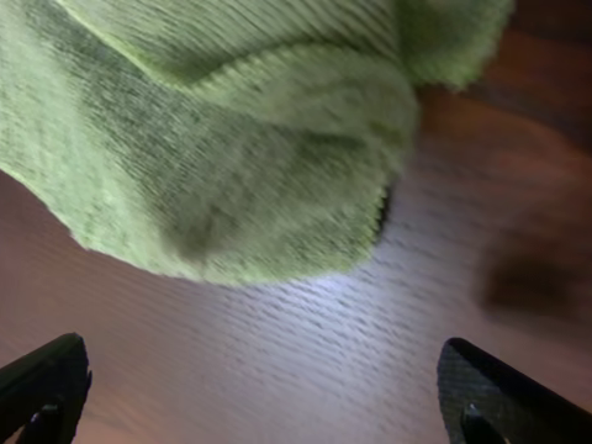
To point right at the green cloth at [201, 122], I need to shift 1.5 centimeters to the left and 5.1 centimeters up.
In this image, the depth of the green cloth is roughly 10.4 centimeters.
